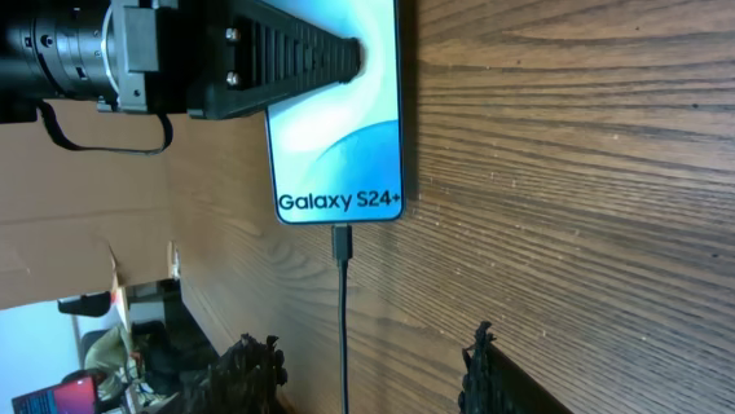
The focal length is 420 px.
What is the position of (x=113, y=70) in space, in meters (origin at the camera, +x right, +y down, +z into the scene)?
(-0.127, -0.068, 0.211)

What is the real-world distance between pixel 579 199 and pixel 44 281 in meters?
0.856

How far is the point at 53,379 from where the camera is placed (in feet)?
9.547

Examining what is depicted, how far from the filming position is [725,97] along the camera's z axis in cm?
12.9

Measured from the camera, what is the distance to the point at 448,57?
0.216m

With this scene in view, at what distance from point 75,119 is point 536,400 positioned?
870 millimetres

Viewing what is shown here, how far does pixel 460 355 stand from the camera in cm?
23.7

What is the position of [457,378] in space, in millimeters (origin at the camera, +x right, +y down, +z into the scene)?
(52, 99, 240)

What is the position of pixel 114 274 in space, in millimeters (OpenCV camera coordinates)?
(-468, 126, 782)

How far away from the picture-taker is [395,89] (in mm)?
220

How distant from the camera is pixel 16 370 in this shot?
9.222ft

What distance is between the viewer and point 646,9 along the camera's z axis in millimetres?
143

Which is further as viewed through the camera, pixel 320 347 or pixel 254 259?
pixel 254 259

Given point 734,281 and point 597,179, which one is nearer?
point 734,281

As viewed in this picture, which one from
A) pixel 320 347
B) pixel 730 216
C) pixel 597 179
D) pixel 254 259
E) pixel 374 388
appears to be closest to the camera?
pixel 730 216

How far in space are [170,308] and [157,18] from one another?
131.17 inches

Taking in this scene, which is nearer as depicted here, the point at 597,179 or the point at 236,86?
the point at 597,179

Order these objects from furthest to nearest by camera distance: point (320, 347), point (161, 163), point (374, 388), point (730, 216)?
point (161, 163) → point (320, 347) → point (374, 388) → point (730, 216)

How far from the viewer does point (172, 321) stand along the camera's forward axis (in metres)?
3.053

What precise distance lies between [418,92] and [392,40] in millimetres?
34

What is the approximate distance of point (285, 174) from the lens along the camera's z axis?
237 millimetres

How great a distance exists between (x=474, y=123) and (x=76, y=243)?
79.0 cm

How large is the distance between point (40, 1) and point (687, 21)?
0.280 meters
